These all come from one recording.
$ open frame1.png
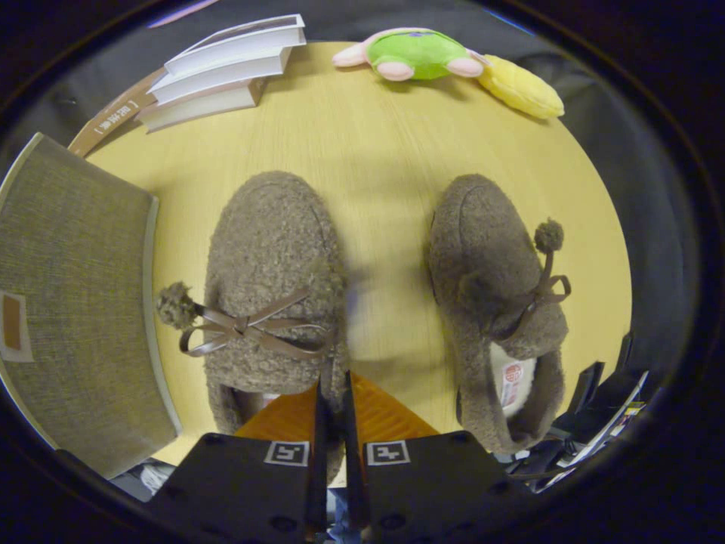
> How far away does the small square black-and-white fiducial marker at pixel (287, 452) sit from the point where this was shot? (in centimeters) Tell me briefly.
Depth: 5.6 cm.
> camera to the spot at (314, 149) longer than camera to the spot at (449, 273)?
Yep
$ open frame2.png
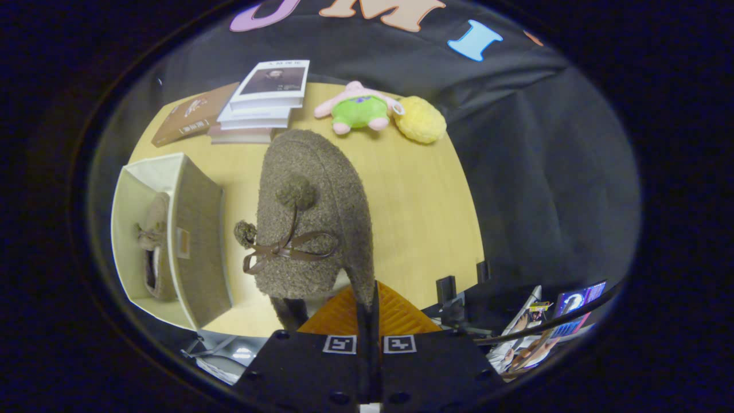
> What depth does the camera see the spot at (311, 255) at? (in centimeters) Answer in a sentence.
The spot at (311, 255) sits about 8.8 cm away.
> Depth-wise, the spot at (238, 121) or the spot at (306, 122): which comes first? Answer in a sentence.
The spot at (238, 121) is closer to the camera.
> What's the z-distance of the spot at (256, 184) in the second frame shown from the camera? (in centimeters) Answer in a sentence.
The depth is 33.0 cm.
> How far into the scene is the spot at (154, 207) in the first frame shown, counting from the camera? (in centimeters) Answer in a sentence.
Its depth is about 16.6 cm.
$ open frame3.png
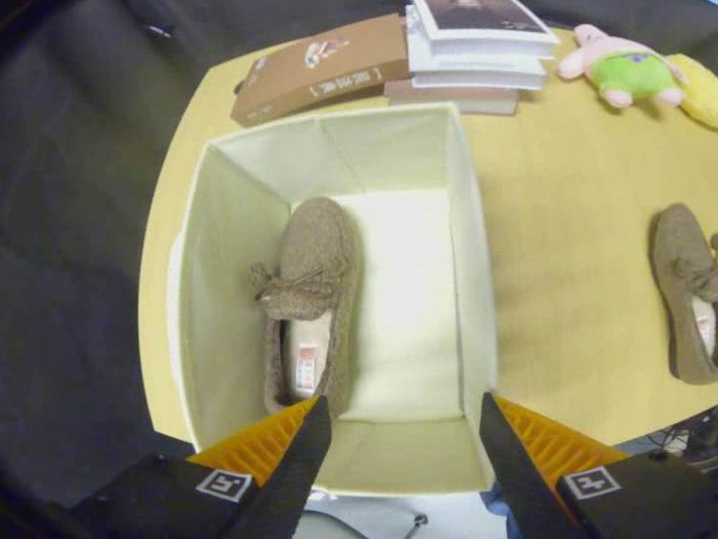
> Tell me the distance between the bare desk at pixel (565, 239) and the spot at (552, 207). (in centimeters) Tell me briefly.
Around 4.5 cm.
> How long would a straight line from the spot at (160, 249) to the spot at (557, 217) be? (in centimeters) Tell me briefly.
Straight line: 55.9 cm.
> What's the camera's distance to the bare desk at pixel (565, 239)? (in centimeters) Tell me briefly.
Approximately 30.1 cm.
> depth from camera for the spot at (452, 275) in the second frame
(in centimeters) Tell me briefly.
Roughly 43.6 cm from the viewpoint.
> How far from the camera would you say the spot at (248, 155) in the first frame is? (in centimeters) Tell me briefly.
19.0 cm from the camera.
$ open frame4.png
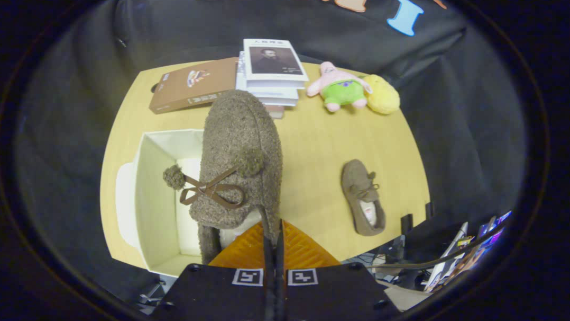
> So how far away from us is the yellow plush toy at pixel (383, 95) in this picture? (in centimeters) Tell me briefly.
Estimated at 51.1 cm.
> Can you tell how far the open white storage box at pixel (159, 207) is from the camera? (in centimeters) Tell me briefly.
Maybe 24.5 cm.
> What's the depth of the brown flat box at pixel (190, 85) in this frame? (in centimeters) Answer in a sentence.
I'd estimate 39.4 cm.
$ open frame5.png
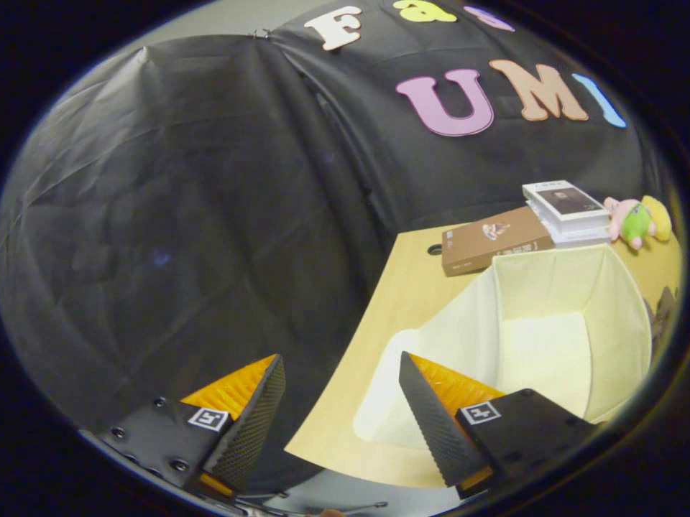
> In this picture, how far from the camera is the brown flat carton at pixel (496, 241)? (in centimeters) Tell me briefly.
About 44.8 cm.
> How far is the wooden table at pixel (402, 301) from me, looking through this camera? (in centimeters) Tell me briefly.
About 53.0 cm.
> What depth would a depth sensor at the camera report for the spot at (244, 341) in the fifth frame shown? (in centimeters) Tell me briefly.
Maybe 43.5 cm.
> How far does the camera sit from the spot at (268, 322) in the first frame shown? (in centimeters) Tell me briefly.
Around 11.5 cm.
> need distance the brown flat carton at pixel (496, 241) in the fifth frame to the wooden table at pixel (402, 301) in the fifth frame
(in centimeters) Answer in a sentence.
That's roughly 27.0 cm.
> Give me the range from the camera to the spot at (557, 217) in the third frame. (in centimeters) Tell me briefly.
About 30.8 cm.
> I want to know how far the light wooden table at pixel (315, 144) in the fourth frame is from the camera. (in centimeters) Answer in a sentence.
I'd estimate 47.7 cm.
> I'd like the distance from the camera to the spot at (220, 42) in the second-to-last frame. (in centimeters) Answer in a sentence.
The camera is 55.0 cm from the spot at (220, 42) in the second-to-last frame.
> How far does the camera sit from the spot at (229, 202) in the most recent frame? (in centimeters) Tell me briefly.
49.8 cm, roughly.
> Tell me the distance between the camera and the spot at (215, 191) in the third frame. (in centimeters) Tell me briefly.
23.3 cm, roughly.
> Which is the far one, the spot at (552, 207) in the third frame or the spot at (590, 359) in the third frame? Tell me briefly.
The spot at (552, 207) in the third frame, I'd say.
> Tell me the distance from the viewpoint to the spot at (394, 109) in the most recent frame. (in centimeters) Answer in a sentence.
I'd estimate 66.7 cm.
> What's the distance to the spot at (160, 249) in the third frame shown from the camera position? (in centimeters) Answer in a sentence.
Its depth is about 45.3 cm.
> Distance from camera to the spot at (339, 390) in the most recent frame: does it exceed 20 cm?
Yep
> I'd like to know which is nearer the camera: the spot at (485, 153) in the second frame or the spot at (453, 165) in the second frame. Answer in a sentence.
That would be the spot at (453, 165) in the second frame.
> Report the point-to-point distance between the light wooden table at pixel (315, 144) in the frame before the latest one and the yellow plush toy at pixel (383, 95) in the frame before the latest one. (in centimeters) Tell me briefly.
Around 34.7 cm, point to point.
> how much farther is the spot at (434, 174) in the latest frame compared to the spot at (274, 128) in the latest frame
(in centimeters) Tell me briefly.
Roughly 17.5 cm farther from the camera.
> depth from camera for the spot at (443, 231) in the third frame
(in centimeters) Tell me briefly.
31.7 cm, roughly.
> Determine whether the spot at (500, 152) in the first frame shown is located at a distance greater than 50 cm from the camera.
Nope
